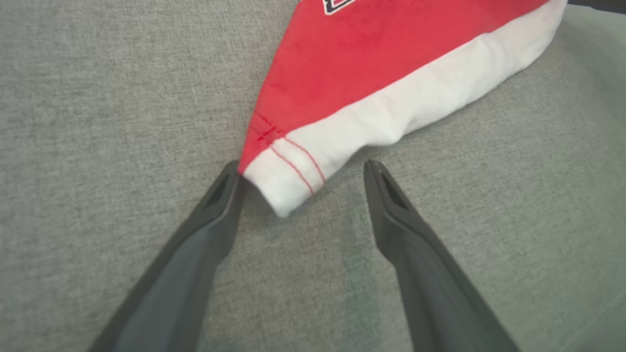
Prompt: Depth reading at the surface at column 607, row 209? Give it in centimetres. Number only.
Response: 16.2

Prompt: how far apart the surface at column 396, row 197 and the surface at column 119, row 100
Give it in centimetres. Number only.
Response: 9.3

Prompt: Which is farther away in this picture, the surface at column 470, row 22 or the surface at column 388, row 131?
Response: surface at column 470, row 22

